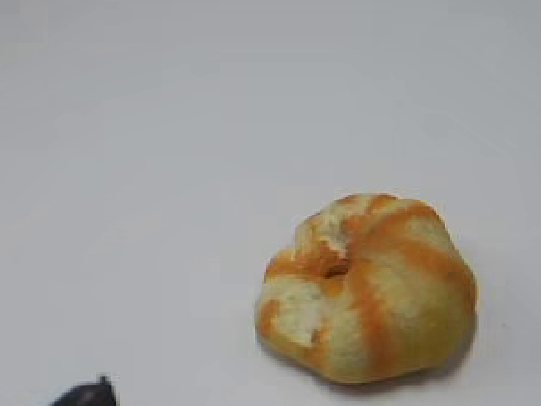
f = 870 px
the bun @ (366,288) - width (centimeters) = 10.3
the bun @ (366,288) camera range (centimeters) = 40.1
